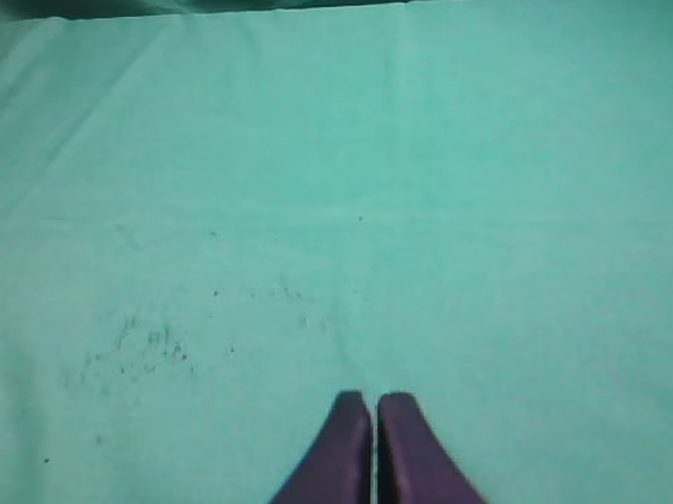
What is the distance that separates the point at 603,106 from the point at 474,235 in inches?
6.45

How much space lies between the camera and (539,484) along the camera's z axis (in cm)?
25.2

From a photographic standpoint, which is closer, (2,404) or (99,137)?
(2,404)

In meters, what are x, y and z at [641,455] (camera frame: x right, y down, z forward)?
(0.113, 0.076, 0.256)

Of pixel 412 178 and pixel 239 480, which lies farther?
pixel 412 178

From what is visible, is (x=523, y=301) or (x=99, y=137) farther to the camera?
(x=99, y=137)

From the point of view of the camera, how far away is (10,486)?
0.925 feet

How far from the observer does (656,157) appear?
404 mm

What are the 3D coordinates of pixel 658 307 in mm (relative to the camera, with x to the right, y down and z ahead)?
(147, 25, 312)

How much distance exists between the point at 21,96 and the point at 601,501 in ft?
1.757

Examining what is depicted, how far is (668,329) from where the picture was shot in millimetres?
301

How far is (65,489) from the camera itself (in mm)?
278

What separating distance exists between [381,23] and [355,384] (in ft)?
1.362

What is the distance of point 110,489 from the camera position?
275 millimetres

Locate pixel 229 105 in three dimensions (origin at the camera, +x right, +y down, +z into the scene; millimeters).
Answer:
(-81, -111, 529)

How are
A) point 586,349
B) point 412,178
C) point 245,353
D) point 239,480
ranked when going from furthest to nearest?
point 412,178 > point 245,353 > point 586,349 > point 239,480

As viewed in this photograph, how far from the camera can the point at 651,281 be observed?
0.325 m

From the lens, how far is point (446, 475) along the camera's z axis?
0.087 m

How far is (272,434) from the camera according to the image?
11.24 inches

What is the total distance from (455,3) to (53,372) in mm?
481

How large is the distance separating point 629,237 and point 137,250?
266mm

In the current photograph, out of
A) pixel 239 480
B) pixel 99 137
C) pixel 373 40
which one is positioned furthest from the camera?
pixel 373 40

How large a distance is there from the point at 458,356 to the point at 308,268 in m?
0.098
